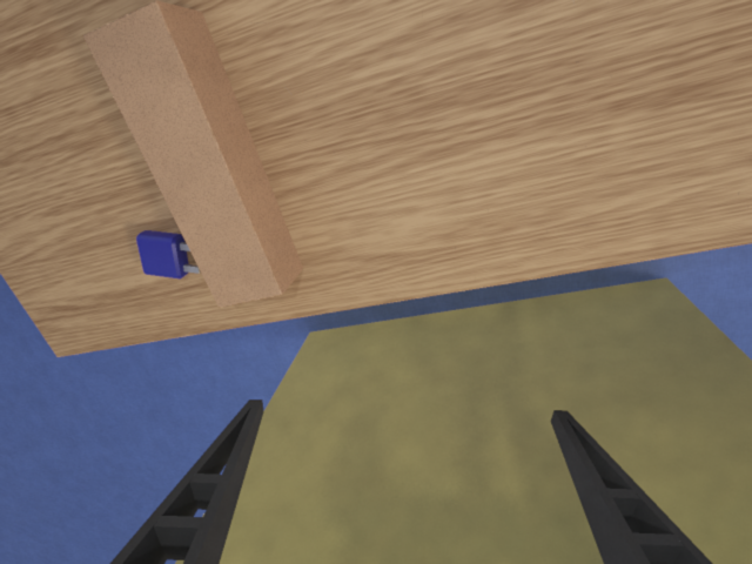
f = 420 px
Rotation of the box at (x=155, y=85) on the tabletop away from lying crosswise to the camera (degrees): 73
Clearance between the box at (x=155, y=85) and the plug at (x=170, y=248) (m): 0.026
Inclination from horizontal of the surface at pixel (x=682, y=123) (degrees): 0
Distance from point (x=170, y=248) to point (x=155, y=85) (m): 0.145
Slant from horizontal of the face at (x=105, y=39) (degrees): 0
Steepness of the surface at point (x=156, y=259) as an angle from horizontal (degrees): 0
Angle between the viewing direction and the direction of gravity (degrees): 28
